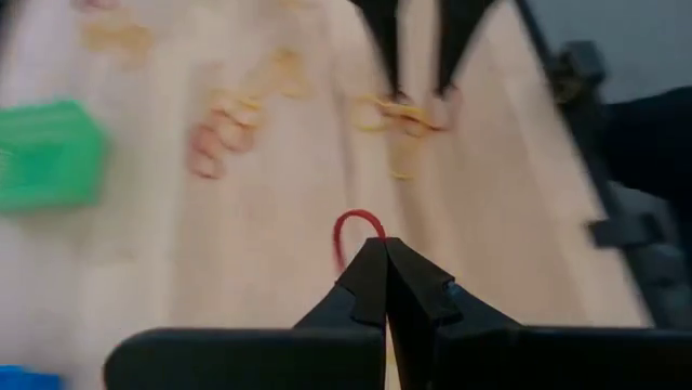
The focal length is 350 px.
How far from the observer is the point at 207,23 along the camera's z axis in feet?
1.562

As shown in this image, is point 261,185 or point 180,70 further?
point 180,70

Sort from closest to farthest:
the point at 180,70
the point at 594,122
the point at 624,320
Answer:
1. the point at 624,320
2. the point at 594,122
3. the point at 180,70

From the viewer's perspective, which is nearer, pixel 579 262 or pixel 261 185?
pixel 579 262

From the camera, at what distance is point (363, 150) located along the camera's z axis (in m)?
0.378

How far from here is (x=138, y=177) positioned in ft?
1.292

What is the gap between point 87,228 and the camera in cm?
37.6

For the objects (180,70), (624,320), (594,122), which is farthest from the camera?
(180,70)

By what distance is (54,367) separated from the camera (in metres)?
0.325

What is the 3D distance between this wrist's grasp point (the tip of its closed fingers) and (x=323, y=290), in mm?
229

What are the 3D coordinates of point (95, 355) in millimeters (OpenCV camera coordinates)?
(-237, 147, 325)

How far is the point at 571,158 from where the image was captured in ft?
1.147

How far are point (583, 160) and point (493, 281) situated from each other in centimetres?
15.7

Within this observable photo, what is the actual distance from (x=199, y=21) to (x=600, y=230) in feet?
1.764

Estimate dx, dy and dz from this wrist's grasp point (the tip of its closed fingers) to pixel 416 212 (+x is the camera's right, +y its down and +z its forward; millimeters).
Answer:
(57, -5, 236)

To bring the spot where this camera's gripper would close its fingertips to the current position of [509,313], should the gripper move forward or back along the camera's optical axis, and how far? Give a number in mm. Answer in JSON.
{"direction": "forward", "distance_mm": 193}

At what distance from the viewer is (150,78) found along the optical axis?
44.8 centimetres

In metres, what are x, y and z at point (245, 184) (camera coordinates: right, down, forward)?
(-0.110, -0.015, 0.376)

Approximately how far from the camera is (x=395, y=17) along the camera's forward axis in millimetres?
182

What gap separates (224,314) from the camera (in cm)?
32.7

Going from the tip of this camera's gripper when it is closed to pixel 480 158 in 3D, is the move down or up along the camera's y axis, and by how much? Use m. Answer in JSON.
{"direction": "up", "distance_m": 0.060}

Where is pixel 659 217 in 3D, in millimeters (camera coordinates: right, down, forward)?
(285, 17, 318)

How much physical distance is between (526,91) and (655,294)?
22.8 cm

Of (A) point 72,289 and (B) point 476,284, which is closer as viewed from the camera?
(B) point 476,284

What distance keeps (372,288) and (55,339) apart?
40.6 cm

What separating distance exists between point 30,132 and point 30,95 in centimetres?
9.0

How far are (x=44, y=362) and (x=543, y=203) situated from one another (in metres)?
0.497
